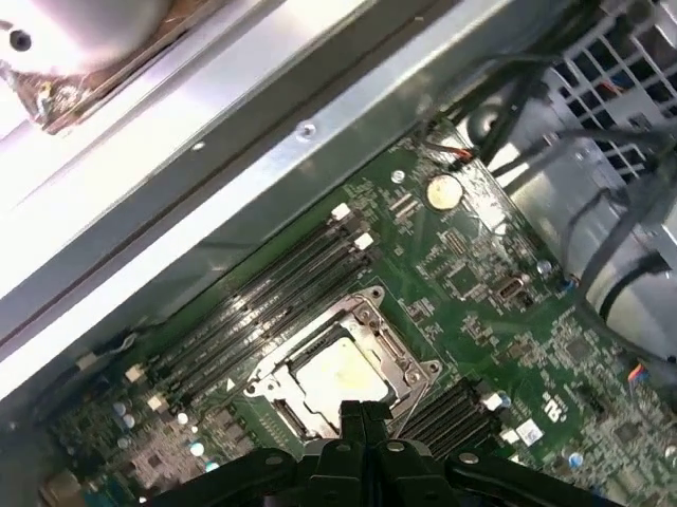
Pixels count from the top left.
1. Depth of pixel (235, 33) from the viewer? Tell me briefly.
I'd estimate 0.273 m.
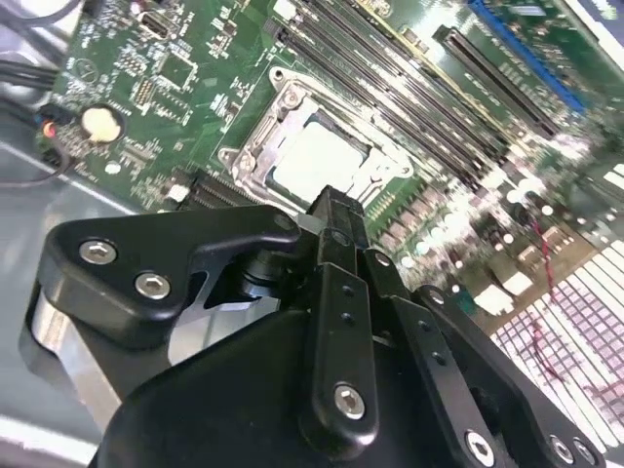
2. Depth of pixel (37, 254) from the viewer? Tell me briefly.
I'd estimate 0.184 m.
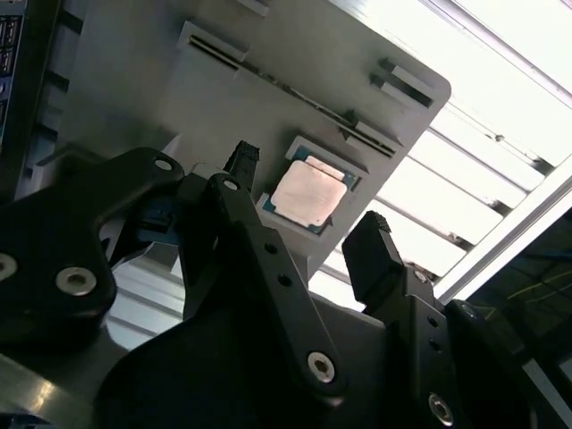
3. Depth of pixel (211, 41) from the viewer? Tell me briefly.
I'd estimate 0.192 m.
